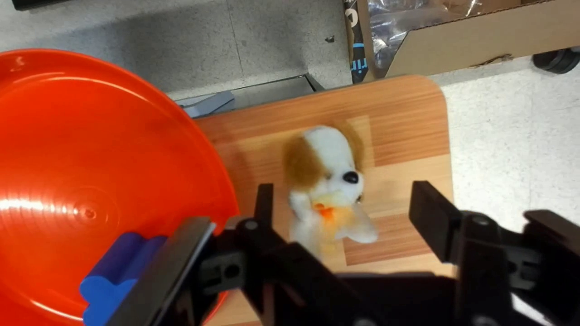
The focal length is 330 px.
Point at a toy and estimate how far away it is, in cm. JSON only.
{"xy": [323, 157], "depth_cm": 18.2}
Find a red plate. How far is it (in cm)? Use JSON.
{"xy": [111, 168], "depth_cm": 19.1}
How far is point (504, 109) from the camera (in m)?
0.696
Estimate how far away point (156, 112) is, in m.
0.178
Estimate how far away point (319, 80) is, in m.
0.747
